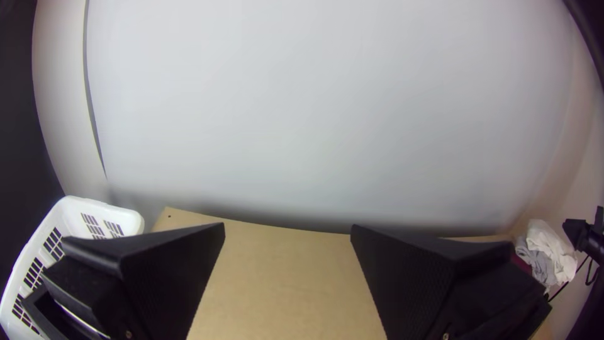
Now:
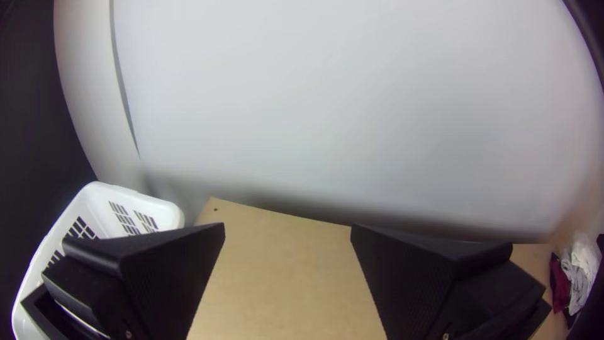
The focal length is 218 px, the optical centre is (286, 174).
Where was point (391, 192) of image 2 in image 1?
[320, 198]
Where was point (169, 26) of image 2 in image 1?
[133, 60]
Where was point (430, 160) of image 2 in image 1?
[352, 169]
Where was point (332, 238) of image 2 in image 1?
[264, 237]
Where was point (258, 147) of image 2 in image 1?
[204, 164]
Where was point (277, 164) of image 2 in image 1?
[221, 178]
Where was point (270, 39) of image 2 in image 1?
[211, 75]
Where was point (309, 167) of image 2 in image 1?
[247, 180]
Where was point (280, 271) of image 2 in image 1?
[220, 263]
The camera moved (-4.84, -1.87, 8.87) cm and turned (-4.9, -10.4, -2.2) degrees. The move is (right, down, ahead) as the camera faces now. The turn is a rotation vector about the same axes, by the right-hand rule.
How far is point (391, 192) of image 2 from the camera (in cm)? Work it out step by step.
Same point in image 1: (320, 198)
Lens distortion: too large to triangulate
Depth ≈ 45.2 cm
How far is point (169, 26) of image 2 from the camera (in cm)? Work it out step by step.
Same point in image 1: (133, 60)
Lens distortion: too large to triangulate
Depth ≈ 32.8 cm
